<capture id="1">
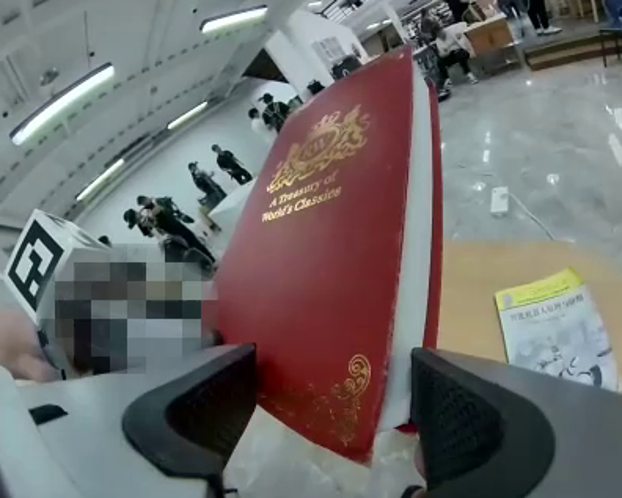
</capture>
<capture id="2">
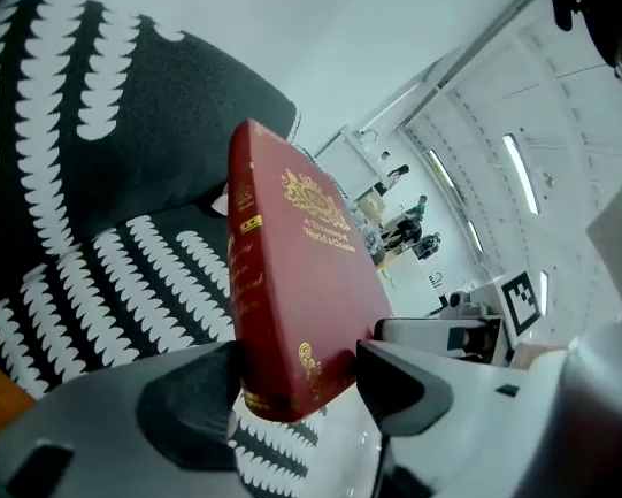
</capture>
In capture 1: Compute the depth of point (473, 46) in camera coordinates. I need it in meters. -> about 2.025 meters
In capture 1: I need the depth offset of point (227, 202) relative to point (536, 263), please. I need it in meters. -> about 3.145 meters
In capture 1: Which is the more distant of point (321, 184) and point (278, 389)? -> point (321, 184)
